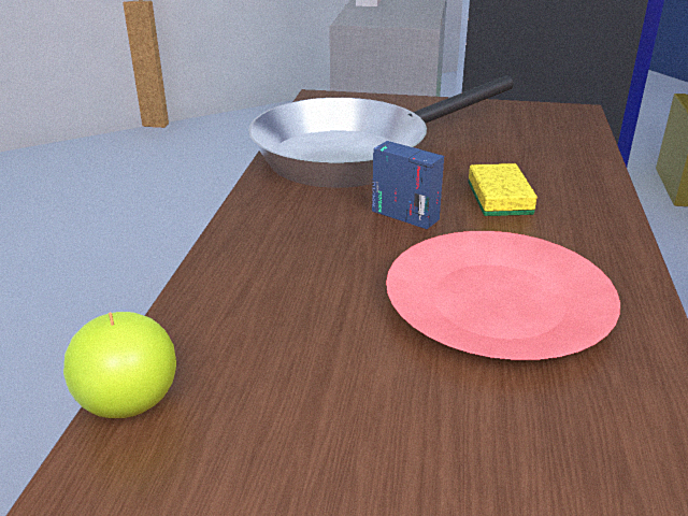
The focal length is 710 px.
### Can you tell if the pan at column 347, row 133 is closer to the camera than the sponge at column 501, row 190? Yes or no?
no

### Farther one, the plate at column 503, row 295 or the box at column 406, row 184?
box

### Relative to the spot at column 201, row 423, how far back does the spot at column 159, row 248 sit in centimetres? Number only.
208.0

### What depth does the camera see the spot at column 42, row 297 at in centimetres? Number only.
236.3

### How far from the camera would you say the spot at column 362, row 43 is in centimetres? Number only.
227.5

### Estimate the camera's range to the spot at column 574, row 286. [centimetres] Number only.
69.3

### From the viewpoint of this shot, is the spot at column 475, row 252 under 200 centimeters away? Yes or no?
yes

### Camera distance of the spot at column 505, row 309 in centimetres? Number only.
67.1

